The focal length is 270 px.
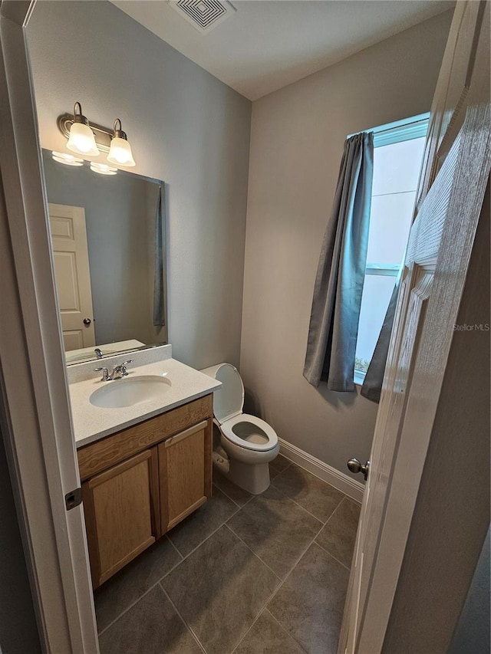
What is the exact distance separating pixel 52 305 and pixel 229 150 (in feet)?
5.96

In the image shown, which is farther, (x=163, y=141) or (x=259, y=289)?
(x=259, y=289)

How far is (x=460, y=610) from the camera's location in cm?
23

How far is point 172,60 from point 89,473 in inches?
82.7

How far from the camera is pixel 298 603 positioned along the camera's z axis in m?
1.24

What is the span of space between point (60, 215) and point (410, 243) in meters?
1.49

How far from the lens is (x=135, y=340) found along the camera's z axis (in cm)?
166

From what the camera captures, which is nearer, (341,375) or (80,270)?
(80,270)

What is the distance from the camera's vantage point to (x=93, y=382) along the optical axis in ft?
4.74

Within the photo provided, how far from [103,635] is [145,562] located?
295 millimetres

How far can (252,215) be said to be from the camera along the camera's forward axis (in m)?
2.08

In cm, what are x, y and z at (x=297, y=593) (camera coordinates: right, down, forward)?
(25, 127, 127)

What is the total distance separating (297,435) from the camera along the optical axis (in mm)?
2078

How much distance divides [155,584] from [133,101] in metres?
2.42

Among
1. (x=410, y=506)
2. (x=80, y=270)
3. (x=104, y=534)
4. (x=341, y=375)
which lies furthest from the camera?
(x=341, y=375)

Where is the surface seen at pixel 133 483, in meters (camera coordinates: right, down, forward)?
(-0.51, 0.70, 1.21)

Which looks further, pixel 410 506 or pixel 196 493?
pixel 196 493

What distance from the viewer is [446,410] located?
0.24 m

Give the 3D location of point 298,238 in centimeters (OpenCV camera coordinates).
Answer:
(36, -61, 184)

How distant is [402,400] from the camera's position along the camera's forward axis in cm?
40

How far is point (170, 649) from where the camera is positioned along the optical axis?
1069mm

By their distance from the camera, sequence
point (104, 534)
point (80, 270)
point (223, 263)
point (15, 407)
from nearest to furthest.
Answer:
point (15, 407) < point (104, 534) < point (80, 270) < point (223, 263)

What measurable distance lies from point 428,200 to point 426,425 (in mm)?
401
